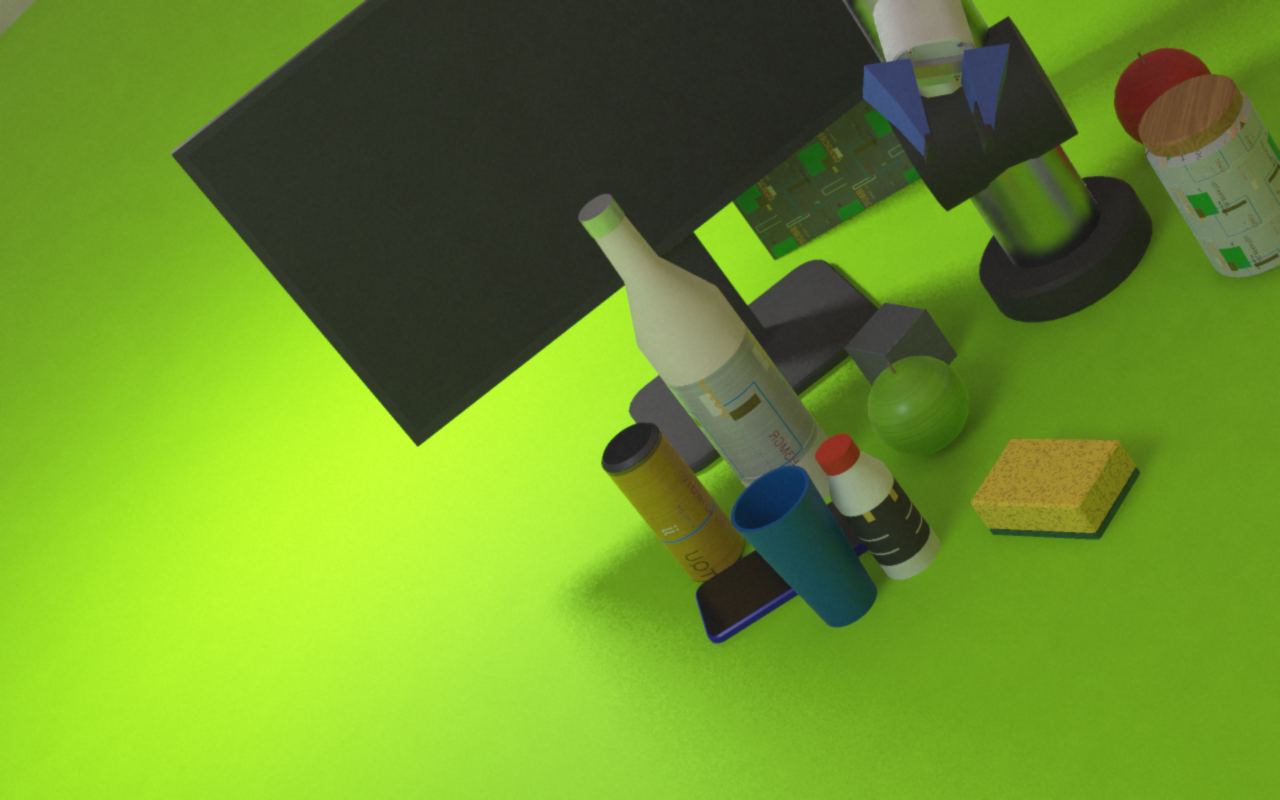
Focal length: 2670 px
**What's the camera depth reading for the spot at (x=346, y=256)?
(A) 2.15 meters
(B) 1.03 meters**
(A)

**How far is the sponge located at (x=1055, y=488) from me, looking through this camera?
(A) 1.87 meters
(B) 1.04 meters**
(A)

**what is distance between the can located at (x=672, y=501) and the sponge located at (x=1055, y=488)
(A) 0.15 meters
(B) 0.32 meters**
(B)

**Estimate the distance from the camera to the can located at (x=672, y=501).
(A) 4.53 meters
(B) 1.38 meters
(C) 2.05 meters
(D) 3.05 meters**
(C)

